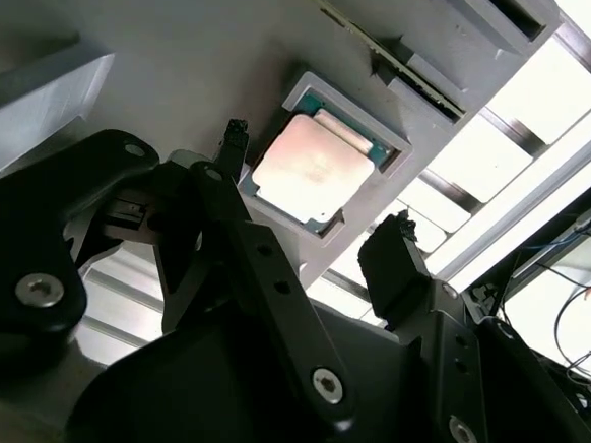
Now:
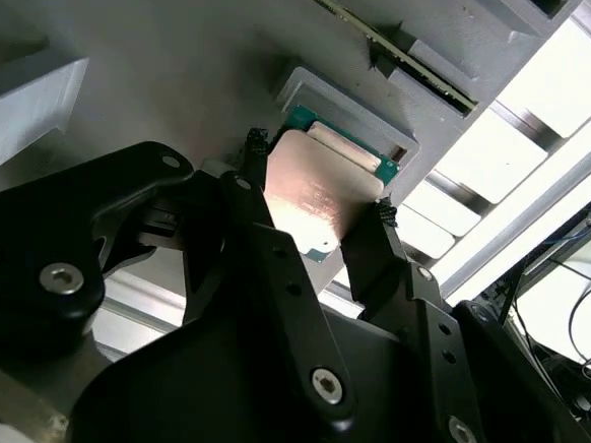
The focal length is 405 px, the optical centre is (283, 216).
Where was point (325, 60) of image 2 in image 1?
[331, 66]
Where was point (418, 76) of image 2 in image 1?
[414, 86]
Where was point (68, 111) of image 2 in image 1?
[92, 101]
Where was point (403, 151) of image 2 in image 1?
[398, 152]
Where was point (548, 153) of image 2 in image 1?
[533, 158]
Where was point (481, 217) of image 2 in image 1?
[471, 215]
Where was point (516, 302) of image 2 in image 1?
[504, 304]
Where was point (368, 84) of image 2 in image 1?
[368, 90]
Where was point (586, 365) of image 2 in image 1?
[570, 368]
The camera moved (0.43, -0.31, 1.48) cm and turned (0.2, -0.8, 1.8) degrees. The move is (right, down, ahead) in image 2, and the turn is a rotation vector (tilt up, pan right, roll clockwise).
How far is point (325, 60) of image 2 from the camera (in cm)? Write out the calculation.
Match in image 1: (331, 66)
Lens distortion: small
With the camera's turn undone = (331, 66) rotated by (-0.2, 0.8, -1.8) degrees = (332, 66)
Disparity in x = 332 − 325 = 7 px, too small to triangulate
Depth by eye ≈ 15.1 cm
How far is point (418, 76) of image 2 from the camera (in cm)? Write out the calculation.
Match in image 1: (414, 86)
Lens distortion: small
With the camera's turn undone = (414, 86) rotated by (-0.2, 0.8, -1.8) degrees = (416, 83)
Disparity in y = 83 − 76 = 7 px, too small to triangulate
Depth by eye ≈ 13.4 cm
